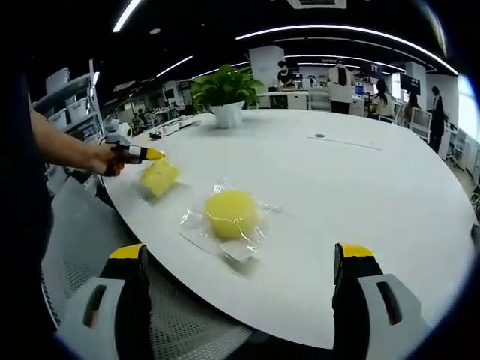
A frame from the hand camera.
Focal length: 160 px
The round yellow silicone block located at x=230, y=210 is approximately 7 centimeters in width.
The real-world distance between the potted plant located at x=220, y=93 and the round yellow silicone block located at x=230, y=210 is approximately 62 centimeters.
Looking through the camera, the round yellow silicone block located at x=230, y=210 is about 23 centimeters away.
